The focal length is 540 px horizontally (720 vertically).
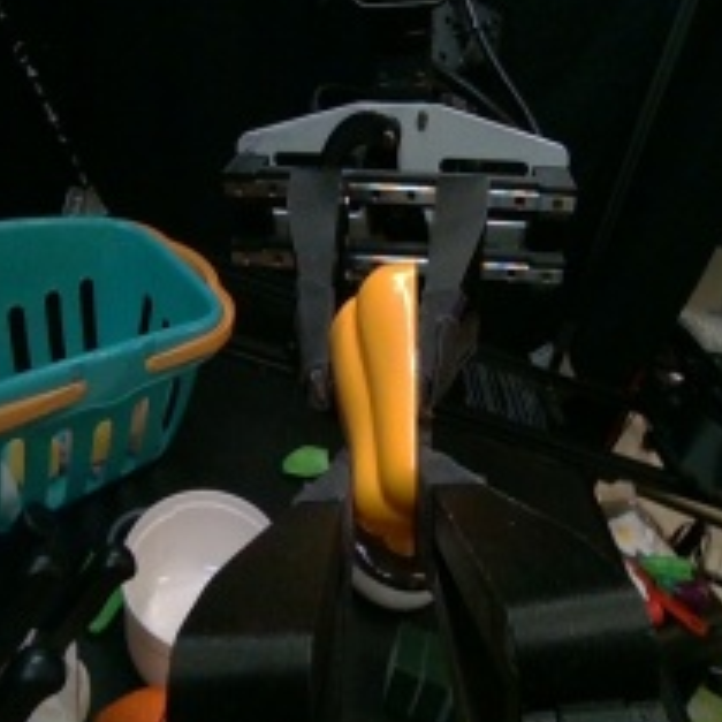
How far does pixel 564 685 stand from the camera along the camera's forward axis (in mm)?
69

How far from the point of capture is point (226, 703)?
0.225 feet

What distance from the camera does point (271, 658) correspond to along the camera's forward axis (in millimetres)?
70

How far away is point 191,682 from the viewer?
0.069 m

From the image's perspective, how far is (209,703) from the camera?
0.069m

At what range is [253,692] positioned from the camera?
0.225ft

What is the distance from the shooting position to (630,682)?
69 millimetres
